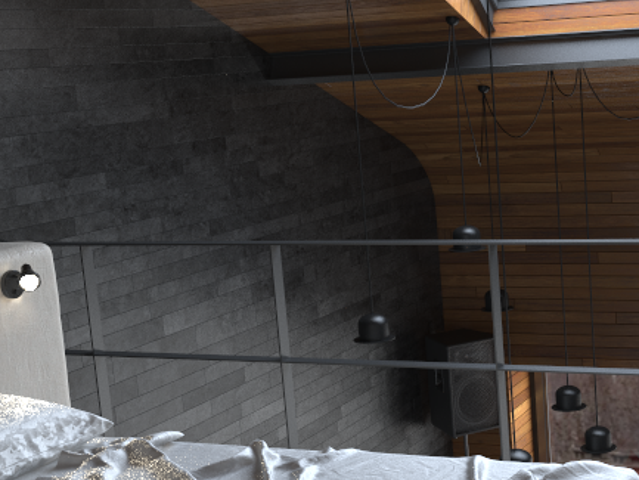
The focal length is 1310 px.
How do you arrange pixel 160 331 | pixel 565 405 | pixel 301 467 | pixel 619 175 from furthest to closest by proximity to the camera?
1. pixel 619 175
2. pixel 565 405
3. pixel 160 331
4. pixel 301 467

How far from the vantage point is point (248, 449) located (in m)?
3.32

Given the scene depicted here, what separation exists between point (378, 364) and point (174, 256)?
2202 mm

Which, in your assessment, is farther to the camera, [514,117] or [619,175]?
[619,175]

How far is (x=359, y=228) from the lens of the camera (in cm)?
883

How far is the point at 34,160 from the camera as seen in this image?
613 centimetres

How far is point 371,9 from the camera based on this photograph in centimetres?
698

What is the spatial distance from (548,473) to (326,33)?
4.82m

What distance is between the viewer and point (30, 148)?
6.10m

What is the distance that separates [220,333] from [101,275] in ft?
3.51

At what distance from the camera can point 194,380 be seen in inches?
282

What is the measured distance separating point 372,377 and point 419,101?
6.34ft

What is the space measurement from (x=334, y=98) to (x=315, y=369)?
5.75 feet

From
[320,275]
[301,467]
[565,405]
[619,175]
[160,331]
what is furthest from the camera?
[619,175]

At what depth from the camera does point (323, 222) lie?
8.41 metres

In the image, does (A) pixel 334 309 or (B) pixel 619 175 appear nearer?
(A) pixel 334 309

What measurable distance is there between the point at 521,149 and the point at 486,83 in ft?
4.40

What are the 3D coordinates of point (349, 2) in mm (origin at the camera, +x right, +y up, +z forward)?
(147, 1129, 6324)

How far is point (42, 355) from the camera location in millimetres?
4138

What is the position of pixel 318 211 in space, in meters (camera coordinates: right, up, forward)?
(0.00, 0.18, 8.35)

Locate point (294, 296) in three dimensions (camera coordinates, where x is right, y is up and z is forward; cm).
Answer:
(-15, -34, 809)

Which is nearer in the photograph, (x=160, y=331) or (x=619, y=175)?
(x=160, y=331)

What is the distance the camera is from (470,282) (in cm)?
987
